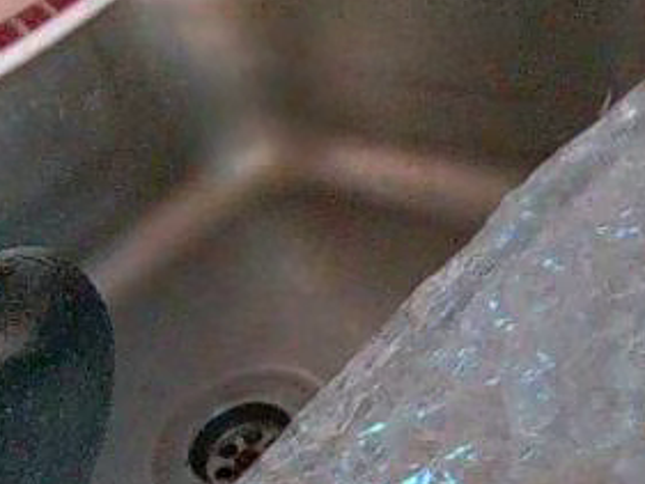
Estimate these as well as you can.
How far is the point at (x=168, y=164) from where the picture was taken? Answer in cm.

53.5 centimeters, roughly.

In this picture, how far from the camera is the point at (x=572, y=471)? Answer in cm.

Somewhere near 14.5 centimeters.

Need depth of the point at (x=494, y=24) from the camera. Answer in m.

Somewhere near 0.437 meters.

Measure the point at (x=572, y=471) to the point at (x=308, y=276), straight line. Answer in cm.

35.6 centimeters

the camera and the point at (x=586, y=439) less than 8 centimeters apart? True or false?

false

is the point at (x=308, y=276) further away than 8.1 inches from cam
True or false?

true

